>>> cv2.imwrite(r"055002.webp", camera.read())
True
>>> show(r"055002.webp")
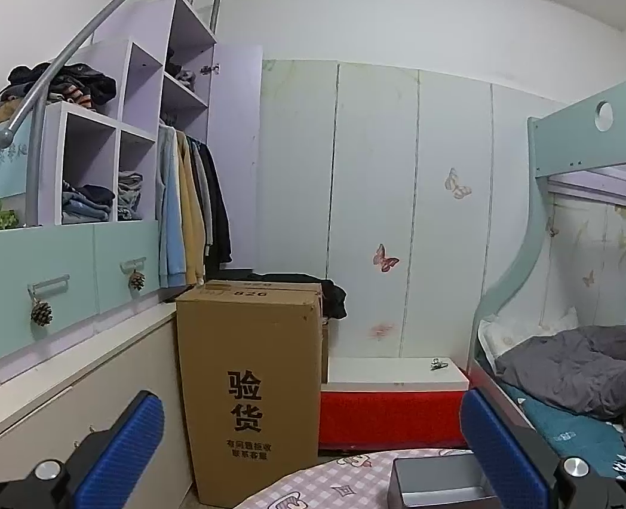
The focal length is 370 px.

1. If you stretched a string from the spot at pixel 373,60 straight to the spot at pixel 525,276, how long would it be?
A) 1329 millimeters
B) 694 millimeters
A
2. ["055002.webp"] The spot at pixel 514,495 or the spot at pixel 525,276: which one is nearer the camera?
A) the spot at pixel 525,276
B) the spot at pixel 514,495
B
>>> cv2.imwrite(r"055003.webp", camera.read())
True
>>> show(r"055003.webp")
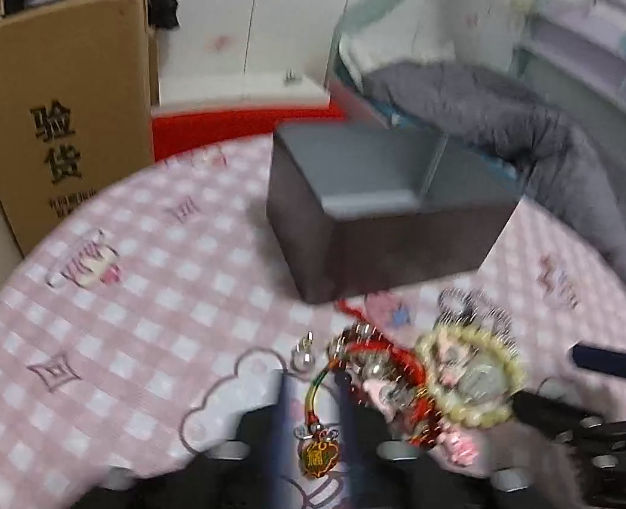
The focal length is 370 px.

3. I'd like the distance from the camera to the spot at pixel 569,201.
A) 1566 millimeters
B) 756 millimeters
B
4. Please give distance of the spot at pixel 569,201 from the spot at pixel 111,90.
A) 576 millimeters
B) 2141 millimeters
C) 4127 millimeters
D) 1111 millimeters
D
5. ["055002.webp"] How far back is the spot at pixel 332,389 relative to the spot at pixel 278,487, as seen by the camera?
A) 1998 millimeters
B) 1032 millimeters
B
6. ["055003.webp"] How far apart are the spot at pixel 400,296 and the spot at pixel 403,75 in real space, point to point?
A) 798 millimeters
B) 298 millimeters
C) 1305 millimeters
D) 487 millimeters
C
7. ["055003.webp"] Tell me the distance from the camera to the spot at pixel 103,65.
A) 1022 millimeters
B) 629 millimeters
B
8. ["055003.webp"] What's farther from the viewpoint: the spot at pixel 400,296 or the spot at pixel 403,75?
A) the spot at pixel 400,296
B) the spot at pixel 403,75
B
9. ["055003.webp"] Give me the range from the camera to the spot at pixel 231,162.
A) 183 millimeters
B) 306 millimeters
B
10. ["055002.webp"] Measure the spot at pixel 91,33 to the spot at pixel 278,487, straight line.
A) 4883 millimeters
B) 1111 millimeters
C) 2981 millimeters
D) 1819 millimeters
B
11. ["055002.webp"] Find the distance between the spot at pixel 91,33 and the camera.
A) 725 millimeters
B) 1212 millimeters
A
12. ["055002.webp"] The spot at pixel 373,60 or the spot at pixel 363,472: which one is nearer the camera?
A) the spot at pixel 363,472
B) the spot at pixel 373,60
A
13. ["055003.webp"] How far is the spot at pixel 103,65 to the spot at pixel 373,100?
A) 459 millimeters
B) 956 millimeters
B
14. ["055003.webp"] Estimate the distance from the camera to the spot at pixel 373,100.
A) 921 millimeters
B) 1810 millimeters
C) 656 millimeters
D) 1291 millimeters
D
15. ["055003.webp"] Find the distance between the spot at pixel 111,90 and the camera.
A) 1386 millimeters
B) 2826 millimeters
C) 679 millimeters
C
